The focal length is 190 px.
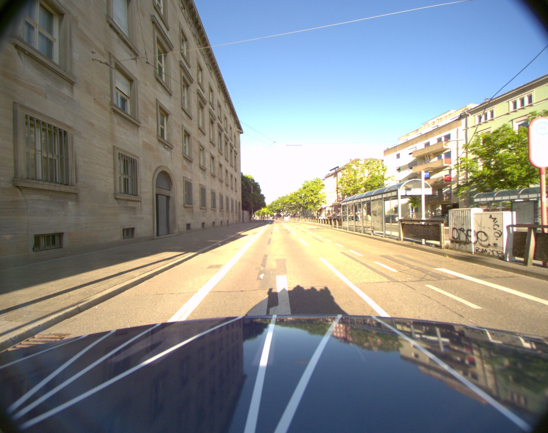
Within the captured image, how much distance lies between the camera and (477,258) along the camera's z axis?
231 inches

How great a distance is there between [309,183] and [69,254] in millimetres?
62112

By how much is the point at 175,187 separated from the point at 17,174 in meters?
8.71

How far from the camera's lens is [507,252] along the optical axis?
519 cm

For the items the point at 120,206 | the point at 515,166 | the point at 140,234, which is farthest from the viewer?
the point at 515,166

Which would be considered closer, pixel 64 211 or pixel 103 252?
pixel 64 211

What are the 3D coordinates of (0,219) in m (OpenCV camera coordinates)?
(-7.43, 0.01, 5.20)

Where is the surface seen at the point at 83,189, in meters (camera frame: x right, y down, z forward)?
(-7.45, -1.13, 7.47)

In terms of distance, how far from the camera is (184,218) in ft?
51.0

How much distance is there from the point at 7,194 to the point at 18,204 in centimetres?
36

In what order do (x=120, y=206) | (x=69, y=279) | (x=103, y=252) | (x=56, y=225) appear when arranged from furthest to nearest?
(x=120, y=206), (x=103, y=252), (x=56, y=225), (x=69, y=279)

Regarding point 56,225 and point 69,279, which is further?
point 56,225

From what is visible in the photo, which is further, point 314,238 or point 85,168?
point 314,238

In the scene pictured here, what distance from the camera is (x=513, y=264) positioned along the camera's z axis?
17.0 ft

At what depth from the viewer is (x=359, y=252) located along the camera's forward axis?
319 inches

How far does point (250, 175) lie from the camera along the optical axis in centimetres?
6162

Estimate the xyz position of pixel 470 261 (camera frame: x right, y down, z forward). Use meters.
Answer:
(5.98, 1.30, 5.87)

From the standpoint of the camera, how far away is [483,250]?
5.70 meters

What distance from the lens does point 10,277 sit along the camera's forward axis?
16.6ft

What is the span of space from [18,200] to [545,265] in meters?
13.8

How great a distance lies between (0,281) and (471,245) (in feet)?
42.7

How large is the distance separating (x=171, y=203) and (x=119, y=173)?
16.4ft

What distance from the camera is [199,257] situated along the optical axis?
8.39 m
